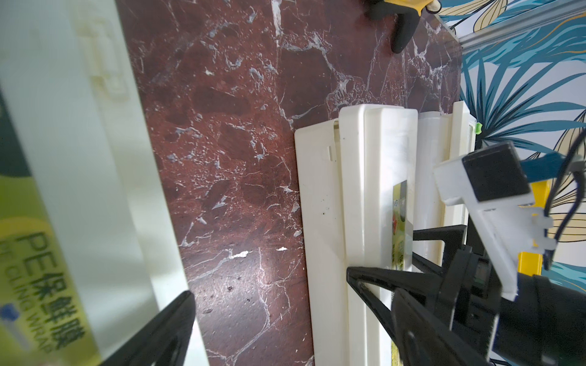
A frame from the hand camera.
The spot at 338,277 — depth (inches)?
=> About 8.7 inches.
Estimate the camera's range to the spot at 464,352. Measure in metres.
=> About 0.060 metres.
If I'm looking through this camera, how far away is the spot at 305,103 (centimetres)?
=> About 25.3 centimetres.
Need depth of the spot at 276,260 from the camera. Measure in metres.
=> About 0.243 metres.
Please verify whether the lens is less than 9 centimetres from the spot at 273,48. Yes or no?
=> No.
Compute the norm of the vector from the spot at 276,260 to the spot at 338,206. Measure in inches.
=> About 3.9 inches.
